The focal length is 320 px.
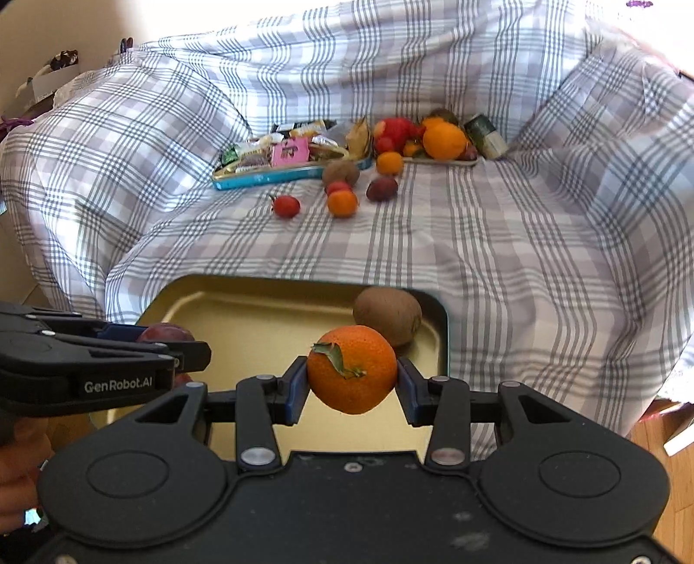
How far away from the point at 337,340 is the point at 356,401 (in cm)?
2.6

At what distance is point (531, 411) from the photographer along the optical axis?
0.075m

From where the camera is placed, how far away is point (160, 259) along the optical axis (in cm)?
40.1

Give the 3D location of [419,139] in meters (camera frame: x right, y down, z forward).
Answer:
(0.111, -0.255, 0.514)

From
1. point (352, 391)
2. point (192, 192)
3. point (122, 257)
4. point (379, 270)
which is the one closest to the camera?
point (352, 391)

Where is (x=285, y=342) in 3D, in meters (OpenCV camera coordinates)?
(-0.067, 0.053, 0.301)

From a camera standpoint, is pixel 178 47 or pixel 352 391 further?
pixel 178 47

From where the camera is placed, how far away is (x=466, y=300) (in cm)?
29.1

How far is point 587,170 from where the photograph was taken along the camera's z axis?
1.028 feet

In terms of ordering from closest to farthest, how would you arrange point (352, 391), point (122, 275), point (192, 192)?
point (352, 391) → point (122, 275) → point (192, 192)

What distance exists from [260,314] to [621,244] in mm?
430

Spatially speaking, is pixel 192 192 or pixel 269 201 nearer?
pixel 269 201

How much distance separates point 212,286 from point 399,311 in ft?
0.713

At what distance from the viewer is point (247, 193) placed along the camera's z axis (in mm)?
528

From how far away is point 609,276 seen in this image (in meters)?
0.284

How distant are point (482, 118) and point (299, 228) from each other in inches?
16.91

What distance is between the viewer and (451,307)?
0.957 feet

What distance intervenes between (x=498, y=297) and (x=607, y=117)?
0.312m

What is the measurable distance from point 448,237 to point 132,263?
1.439 ft

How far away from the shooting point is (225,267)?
0.368 meters

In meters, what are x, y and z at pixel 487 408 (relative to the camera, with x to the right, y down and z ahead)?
(0.039, 0.036, 0.085)

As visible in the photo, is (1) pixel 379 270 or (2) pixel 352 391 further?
(1) pixel 379 270

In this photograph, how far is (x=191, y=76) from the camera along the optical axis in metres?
0.559
